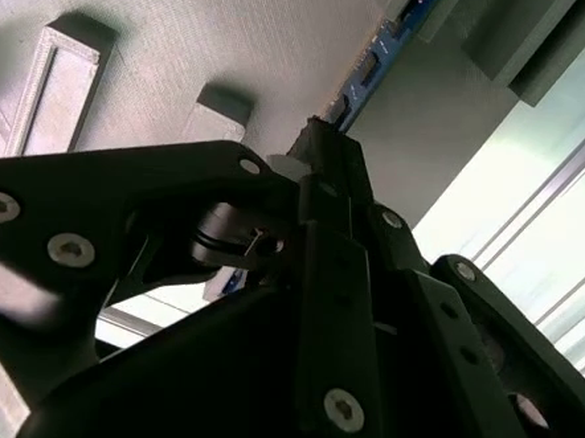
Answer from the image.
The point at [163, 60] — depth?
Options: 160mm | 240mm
160mm
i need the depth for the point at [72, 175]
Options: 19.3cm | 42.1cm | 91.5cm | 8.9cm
8.9cm
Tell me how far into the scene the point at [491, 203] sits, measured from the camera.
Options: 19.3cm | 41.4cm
19.3cm
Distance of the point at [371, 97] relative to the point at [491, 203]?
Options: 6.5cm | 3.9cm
6.5cm
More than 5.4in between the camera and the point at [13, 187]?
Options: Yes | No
No
